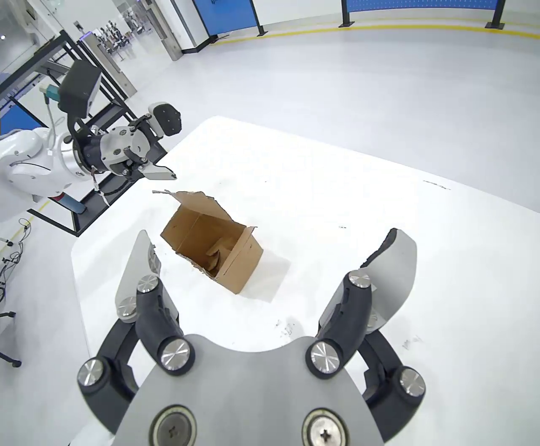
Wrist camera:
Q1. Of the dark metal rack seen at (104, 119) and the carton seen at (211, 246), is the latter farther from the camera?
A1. no

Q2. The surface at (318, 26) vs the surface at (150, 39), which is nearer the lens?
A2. the surface at (318, 26)

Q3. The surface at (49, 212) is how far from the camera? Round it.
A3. 237 centimetres

